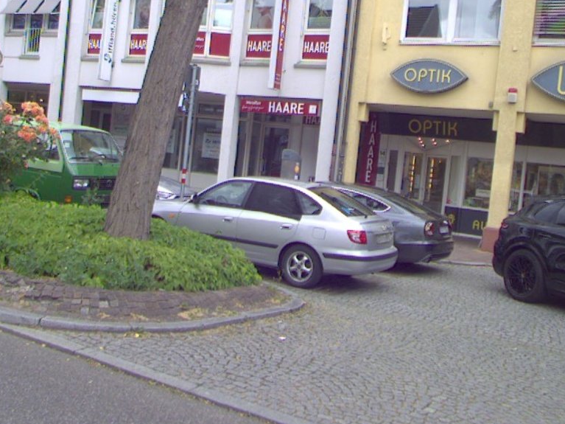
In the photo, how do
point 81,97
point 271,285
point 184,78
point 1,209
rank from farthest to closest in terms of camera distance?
1. point 81,97
2. point 271,285
3. point 1,209
4. point 184,78

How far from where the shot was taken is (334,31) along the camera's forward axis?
1893 cm

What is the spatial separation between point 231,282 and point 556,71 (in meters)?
11.1

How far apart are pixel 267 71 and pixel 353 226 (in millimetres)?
10897

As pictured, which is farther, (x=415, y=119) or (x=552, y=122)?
(x=415, y=119)

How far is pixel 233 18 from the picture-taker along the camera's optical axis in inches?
815

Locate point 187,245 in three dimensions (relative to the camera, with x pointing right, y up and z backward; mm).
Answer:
(-1079, -358, -8241)

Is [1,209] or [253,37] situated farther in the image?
[253,37]

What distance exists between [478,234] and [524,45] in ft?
17.2

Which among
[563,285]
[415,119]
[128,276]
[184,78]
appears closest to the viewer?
[128,276]

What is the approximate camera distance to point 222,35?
2072 cm

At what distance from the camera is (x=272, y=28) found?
2006cm

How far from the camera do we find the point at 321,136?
62.9 ft

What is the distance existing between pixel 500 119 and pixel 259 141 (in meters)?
9.28

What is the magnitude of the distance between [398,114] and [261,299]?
13564mm

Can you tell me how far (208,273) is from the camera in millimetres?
7777

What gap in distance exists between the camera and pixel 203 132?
25802 millimetres

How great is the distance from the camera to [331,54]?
18978 millimetres

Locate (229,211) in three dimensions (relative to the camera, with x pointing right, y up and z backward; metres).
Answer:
(-0.79, 0.01, -10.83)

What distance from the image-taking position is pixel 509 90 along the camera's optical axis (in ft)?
54.9

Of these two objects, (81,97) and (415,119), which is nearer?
(415,119)

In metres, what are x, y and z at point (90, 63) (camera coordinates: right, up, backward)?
(-6.26, 4.67, -23.41)

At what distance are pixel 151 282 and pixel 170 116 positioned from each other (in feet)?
6.17
